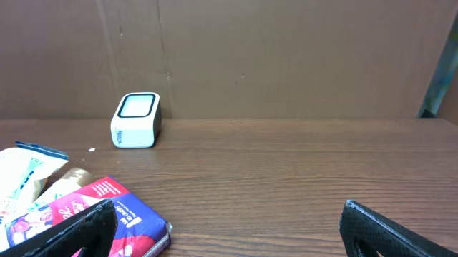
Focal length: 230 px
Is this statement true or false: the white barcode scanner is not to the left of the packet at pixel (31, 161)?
true
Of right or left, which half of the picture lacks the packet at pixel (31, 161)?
right
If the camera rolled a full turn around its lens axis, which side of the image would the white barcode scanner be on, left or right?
left
